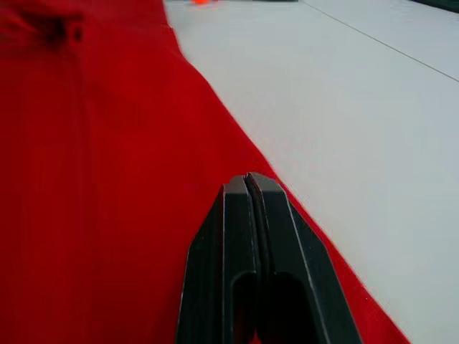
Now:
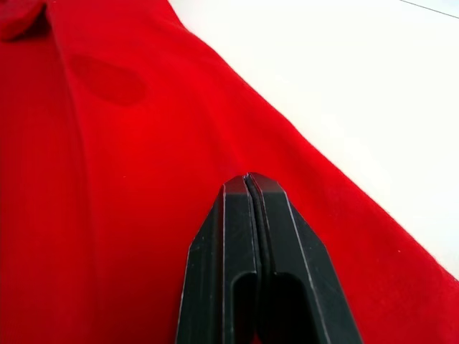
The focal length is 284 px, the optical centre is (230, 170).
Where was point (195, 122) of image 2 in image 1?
[185, 153]
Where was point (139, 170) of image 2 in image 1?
[134, 193]
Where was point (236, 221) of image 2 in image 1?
on the gripper
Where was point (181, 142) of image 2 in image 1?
[172, 170]
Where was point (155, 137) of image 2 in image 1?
[150, 165]
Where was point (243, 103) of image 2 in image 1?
[228, 139]
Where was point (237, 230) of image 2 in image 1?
on the gripper
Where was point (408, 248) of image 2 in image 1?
[343, 277]
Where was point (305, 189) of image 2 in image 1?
hidden
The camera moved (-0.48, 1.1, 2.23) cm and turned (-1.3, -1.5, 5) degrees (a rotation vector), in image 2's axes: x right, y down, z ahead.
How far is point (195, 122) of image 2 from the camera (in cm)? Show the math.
Same point in image 1: (185, 153)
Lens distortion: small
Without the rotation = (185, 153) rotated by (1.3, 1.5, -5) degrees = (191, 150)
Parallax in y = 150 - 122 = 28 px
Pixels from centre = 150 - 170 = -20 px
Depth = (focal length * move down - pixels from centre * move ahead) / parallax = (284 * 1.1 - (-20) * 2.23) / 28 = (312.4 - (-44.6)) / 28 = 357 / 28 = 12.8 cm
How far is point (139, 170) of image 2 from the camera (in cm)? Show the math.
Same point in image 1: (134, 193)
Lens distortion: small
Without the rotation = (134, 193) rotated by (1.3, 1.5, -5) degrees = (144, 194)
Parallax in y = 194 - 170 = 24 px
Pixels from centre = 194 - 170 = 24 px
Depth = (focal length * move down - pixels from centre * move ahead) / parallax = (284 * 1.1 - 24 * 2.23) / 24 = (312.4 - 53.52) / 24 = 258.88 / 24 = 10.8 cm
